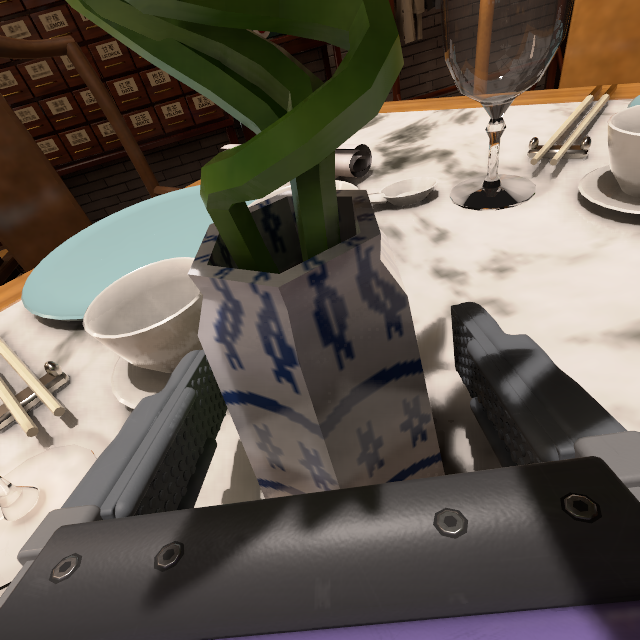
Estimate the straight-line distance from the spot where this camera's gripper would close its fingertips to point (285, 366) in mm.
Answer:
65

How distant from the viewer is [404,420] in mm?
115

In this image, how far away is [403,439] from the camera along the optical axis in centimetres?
11.9

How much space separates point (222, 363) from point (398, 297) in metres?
0.050

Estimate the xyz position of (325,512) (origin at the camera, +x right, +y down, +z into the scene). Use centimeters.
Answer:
(0.1, 3.1, 6.1)

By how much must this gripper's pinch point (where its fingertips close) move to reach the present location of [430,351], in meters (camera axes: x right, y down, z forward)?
(0.055, 0.002, 0.054)

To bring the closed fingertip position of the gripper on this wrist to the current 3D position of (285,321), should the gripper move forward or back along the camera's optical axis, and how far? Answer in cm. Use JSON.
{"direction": "back", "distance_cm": 6.8}

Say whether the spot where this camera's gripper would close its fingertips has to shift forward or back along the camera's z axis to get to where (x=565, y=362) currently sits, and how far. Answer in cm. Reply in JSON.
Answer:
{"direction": "forward", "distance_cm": 3.0}

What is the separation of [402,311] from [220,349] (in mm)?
48

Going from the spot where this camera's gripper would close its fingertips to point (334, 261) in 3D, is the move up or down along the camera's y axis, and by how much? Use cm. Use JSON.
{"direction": "up", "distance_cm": 2.8}

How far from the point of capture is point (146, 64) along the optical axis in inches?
79.96

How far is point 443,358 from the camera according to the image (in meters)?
0.201

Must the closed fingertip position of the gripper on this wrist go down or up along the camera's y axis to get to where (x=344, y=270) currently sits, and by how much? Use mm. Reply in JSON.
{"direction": "up", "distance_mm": 26}

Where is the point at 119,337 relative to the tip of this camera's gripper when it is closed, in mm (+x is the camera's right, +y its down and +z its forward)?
(-103, -7, 34)

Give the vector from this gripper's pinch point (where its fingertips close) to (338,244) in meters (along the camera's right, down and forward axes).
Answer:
(-0.001, -0.032, -0.066)

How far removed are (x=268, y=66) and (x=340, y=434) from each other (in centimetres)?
9.1

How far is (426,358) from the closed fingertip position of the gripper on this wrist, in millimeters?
73

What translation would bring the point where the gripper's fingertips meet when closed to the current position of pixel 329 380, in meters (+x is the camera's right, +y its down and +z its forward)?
(-0.003, 0.000, -0.060)

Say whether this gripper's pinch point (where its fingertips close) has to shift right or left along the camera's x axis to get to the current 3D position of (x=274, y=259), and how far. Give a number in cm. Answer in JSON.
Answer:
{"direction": "left", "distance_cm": 2.0}

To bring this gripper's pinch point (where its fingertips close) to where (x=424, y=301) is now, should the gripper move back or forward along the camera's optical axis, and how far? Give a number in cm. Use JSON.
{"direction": "forward", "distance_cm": 8.6}
